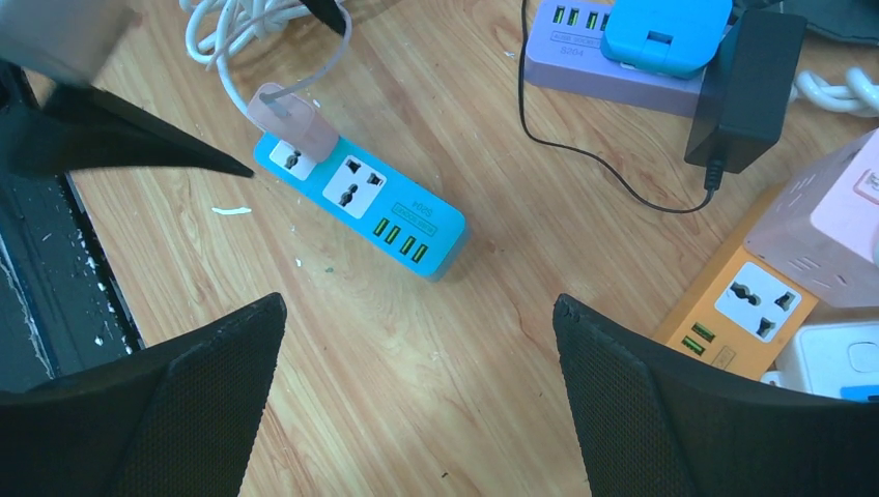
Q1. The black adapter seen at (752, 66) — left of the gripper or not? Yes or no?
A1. no

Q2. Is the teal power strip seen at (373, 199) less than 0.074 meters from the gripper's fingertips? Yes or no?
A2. no

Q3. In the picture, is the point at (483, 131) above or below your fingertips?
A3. In the picture, the point at (483, 131) is above the fingertips.

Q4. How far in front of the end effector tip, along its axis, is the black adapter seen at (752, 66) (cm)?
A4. 13.5 centimeters from the fingertips.

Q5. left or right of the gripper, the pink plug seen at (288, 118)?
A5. It's left for the pink plug seen at (288, 118).

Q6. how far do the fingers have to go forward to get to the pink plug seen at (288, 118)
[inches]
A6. Roughly 5.9 inches.

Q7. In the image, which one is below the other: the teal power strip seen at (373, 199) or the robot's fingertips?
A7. In the image, the robot's fingertips are below the teal power strip seen at (373, 199).

